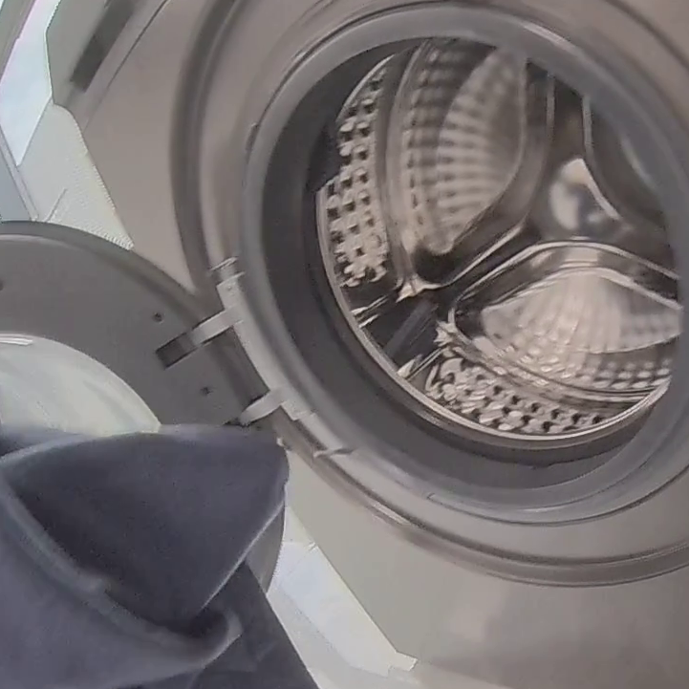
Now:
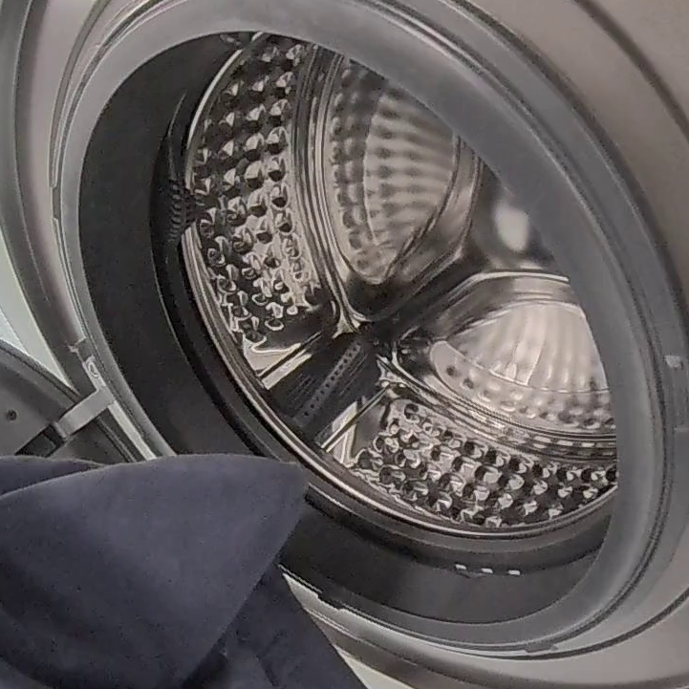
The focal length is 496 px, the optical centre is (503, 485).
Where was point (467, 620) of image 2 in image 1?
[547, 486]
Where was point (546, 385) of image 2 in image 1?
[583, 347]
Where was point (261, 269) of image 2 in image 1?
[343, 234]
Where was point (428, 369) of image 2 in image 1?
[480, 331]
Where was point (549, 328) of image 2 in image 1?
[587, 300]
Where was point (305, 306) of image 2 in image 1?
[378, 271]
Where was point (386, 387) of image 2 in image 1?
[442, 346]
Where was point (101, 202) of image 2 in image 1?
[285, 142]
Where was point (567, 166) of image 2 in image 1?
[664, 140]
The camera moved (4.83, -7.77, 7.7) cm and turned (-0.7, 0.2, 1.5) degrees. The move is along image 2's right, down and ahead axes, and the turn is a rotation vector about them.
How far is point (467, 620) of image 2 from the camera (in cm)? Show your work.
Same point in image 1: (547, 486)
Lens distortion: small
Corrected for the turn = (547, 486) rotated by (0.7, -0.2, -1.5) degrees = (545, 479)
Shift in y = 479 − 620 = -141 px
Pixels from centre = 479 − 485 = -6 px
Depth = (focal length × move down − pixels from centre × move ahead) / shift = (496 × (-7.77) − (-6) × 7.7) / (-141) = (-3853.92 − (-46.2)) / (-141) = -3807.72 / (-141) = 27.0 cm
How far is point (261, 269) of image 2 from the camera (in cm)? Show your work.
Same point in image 1: (343, 234)
Lens distortion: too large to triangulate
Depth ≈ 44.9 cm
